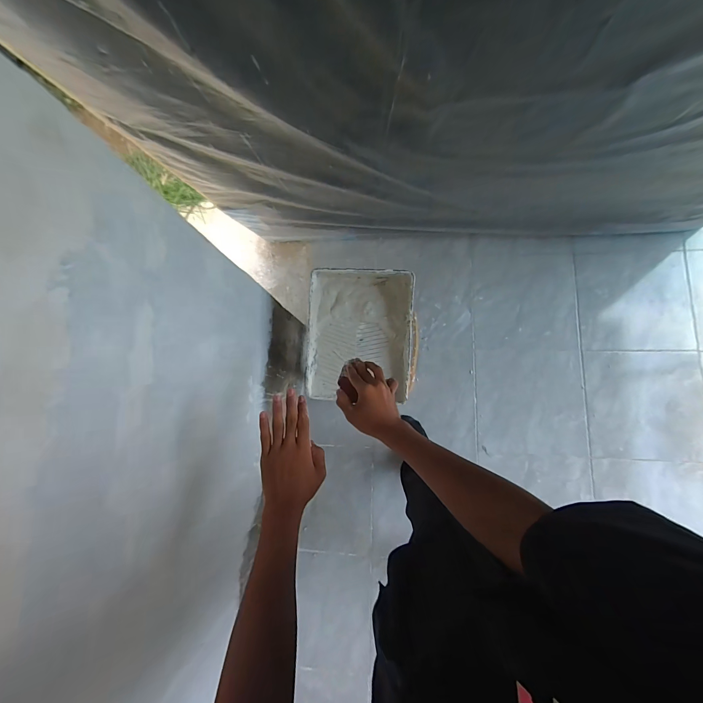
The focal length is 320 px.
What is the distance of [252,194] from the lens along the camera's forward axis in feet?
3.077

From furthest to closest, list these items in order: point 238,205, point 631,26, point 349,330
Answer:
1. point 238,205
2. point 349,330
3. point 631,26

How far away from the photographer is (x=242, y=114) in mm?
609

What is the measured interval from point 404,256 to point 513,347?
56.2 centimetres

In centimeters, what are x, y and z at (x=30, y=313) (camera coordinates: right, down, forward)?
(-33.2, -4.0, 33.2)

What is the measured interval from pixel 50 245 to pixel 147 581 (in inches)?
19.61

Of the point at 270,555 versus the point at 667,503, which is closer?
the point at 270,555

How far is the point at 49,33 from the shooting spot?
0.426 metres

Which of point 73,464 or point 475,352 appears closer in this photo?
point 73,464

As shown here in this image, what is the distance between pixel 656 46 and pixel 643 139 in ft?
0.885

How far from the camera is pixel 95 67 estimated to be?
48.0 cm

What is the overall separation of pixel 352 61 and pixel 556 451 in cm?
130.9

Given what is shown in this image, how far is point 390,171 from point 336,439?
934 millimetres

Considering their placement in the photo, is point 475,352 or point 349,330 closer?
point 349,330

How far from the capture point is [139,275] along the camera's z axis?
464 millimetres

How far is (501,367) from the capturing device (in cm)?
124.1

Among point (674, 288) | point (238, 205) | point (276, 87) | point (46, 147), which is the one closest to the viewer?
point (46, 147)

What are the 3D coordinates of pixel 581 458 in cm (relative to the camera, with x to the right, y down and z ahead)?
(83.8, 38.8, 116.7)

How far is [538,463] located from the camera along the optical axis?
119.4 centimetres

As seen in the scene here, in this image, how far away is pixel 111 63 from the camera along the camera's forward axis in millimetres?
477

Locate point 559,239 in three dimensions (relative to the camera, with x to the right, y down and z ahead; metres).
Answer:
(0.802, -0.431, 1.230)

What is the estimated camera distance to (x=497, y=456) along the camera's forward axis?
121.0 cm

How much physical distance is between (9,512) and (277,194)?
0.882 m
